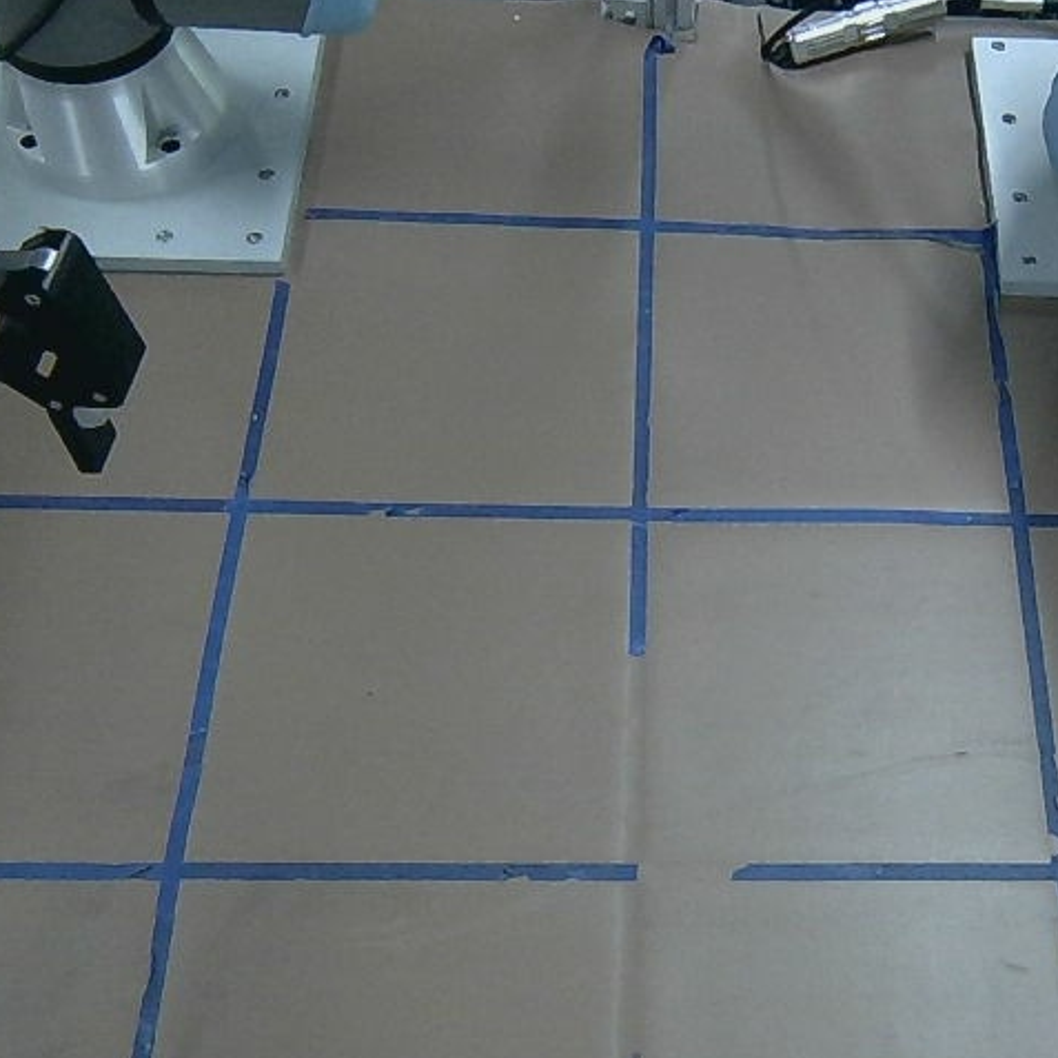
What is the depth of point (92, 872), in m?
0.835
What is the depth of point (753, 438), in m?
1.002
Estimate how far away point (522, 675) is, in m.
0.907
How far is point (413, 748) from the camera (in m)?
0.886
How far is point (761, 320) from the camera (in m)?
1.050
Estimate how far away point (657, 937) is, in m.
0.832
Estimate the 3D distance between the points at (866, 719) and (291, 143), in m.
0.596
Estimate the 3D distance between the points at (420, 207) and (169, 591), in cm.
33.9
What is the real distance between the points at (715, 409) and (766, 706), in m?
0.220
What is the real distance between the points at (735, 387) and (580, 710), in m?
0.261
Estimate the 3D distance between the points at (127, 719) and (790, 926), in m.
0.397
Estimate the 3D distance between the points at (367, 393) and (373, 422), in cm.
2.3
